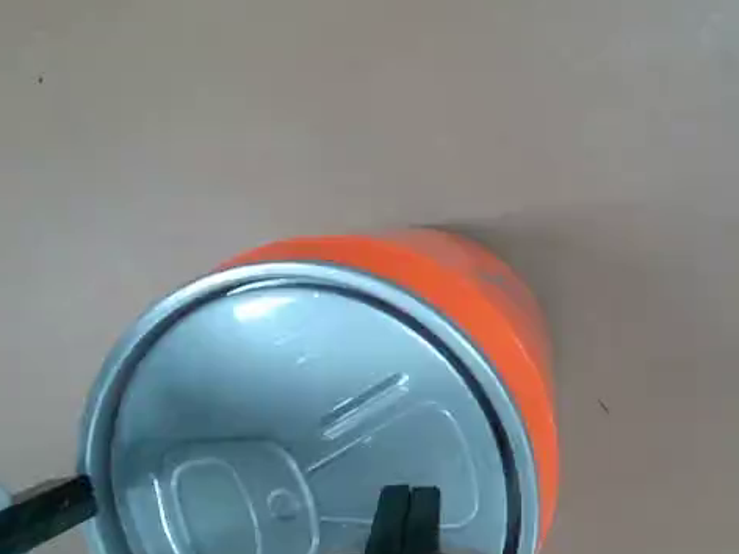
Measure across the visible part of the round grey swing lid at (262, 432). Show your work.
Actual span ≈ 14.8 cm
Edge pixels: (81, 453), (511, 404)
Apparent span = sqrt((511 - 81)^2 + (453 - 404)^2) = 433 px
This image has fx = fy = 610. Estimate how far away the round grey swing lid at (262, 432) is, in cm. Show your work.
Depth = focal length * actual span / apparent span = 610 * 14.8 / 433 = 20.8 cm
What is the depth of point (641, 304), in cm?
38.5
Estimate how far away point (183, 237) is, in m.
0.422
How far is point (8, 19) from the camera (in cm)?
42.1
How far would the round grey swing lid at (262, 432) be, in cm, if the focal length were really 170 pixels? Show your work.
Depth = focal length * actual span / apparent span = 170 * 14.8 / 433 = 5.8 cm
